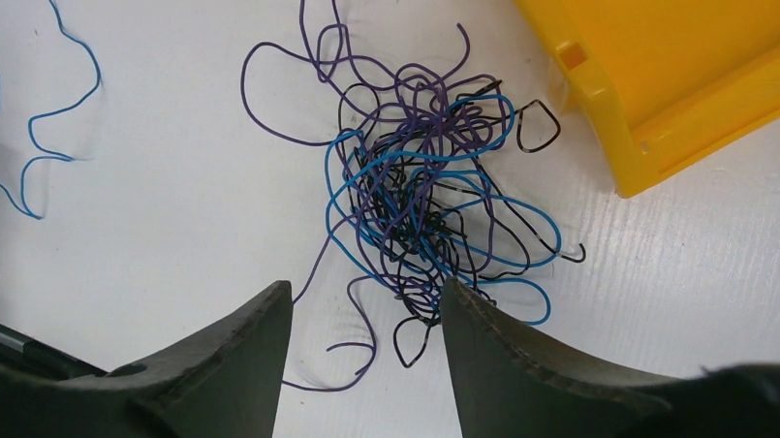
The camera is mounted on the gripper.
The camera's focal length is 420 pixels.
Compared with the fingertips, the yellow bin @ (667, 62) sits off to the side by 14.2 cm right.
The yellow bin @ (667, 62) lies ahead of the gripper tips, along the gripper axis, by 10.7 cm.
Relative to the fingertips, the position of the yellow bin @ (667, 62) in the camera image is higher.
